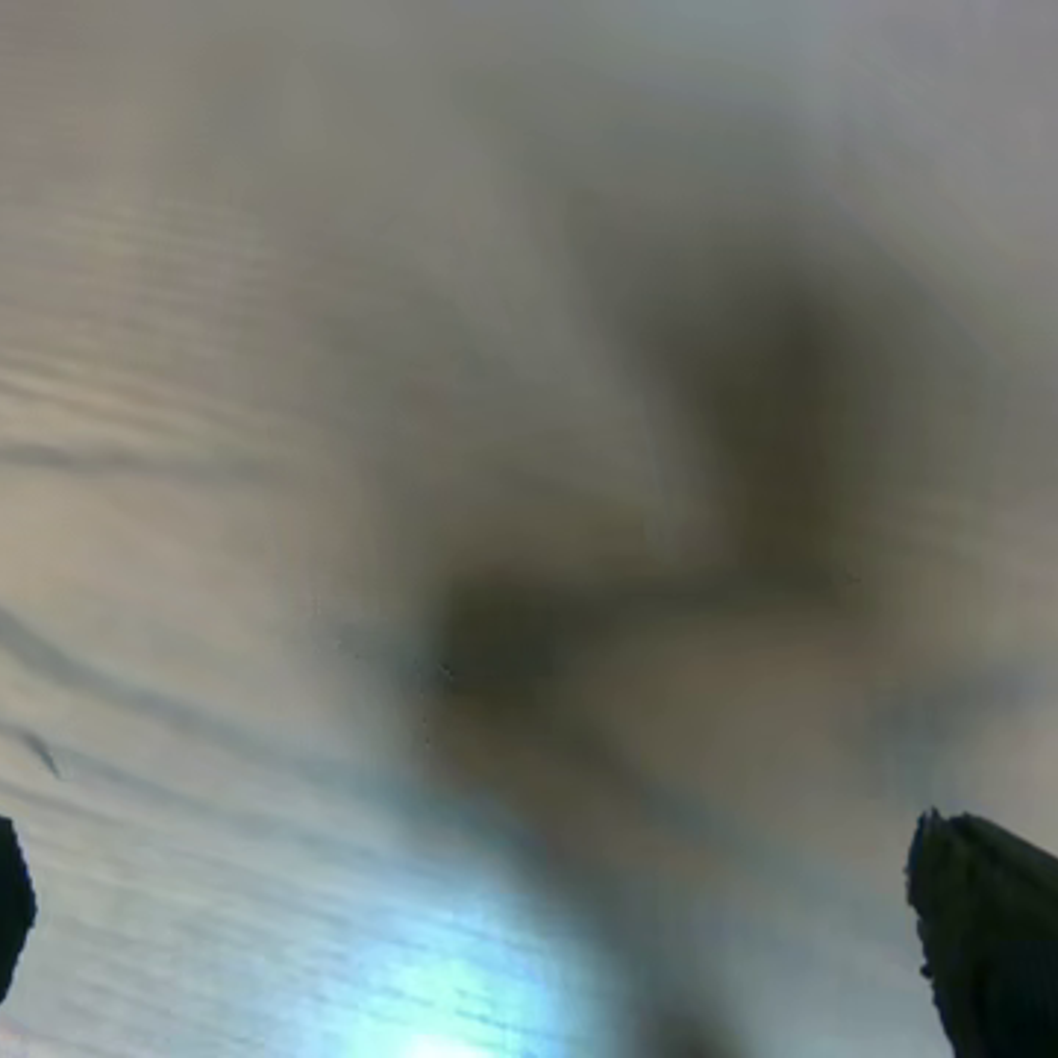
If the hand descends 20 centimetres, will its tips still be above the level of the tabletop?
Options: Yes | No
No

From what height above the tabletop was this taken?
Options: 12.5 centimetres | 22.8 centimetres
22.8 centimetres

